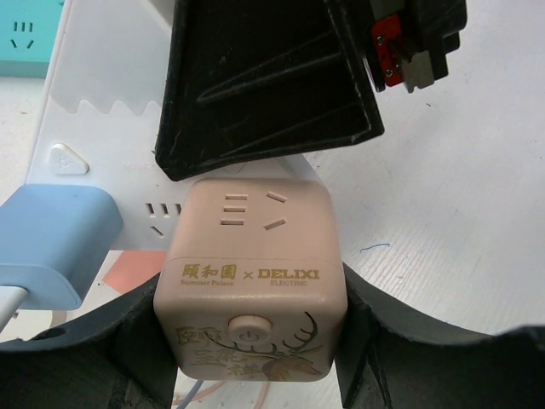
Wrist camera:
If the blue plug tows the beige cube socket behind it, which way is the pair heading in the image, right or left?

Left.

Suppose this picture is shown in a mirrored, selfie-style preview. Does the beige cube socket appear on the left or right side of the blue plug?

Left.

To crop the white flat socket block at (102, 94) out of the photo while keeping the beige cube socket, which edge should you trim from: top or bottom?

Top.

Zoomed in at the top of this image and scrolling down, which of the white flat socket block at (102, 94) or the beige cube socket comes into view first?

The white flat socket block.

